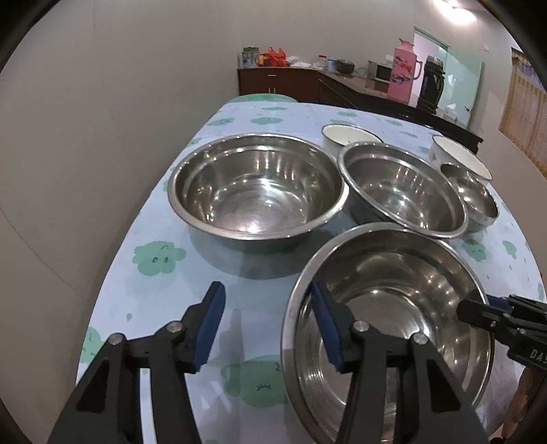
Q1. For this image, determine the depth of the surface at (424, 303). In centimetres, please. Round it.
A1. Roughly 14 centimetres

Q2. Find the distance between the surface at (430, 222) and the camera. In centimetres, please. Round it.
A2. Roughly 21 centimetres

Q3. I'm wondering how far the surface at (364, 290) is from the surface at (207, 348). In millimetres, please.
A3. Roughly 139 millimetres

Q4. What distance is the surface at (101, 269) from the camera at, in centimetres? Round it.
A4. Roughly 40 centimetres

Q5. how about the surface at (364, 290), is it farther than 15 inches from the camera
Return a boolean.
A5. False

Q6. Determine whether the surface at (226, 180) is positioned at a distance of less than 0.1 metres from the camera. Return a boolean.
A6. False

